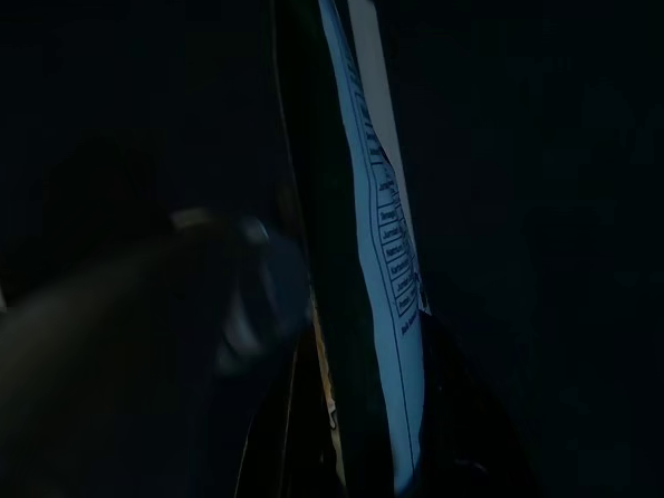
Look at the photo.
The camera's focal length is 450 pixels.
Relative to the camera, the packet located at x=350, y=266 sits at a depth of 64 millimeters.
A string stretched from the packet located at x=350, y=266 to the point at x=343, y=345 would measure 11 millimeters.
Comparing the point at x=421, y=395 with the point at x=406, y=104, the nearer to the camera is the point at x=421, y=395.
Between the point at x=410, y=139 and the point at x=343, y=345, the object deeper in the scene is the point at x=410, y=139.
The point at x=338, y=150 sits 66 millimeters from the camera.
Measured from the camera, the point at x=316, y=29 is 67 millimeters away.
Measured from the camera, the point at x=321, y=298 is 65 millimeters away.
